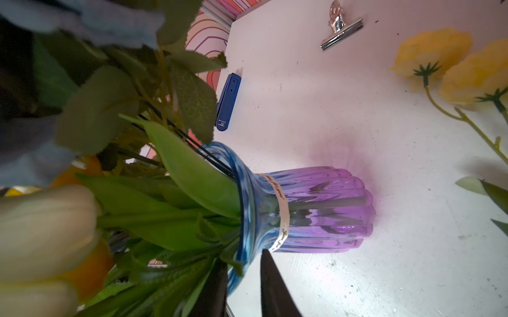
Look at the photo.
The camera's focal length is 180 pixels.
Q1. What is the forward (approach-axis) distance from the jaw tips to the small metal clip located at (343, 30)? Measure in inches. No need to be exact. Leave out the unit.
A1. 11

Q2. How far must you still advance to be level with the yellow carnation located at (441, 46)? Measure in inches. No need to be exact. Leave out the unit.
A2. 6

Q3. left or right of the gripper, the yellow carnation located at (441, 46)?
A3. right

Q4. Quick one: in the hand's frame, is the small metal clip located at (343, 30) up or down from the tool line, and how far? Measure in inches. No need to be exact.
A4. 5 up

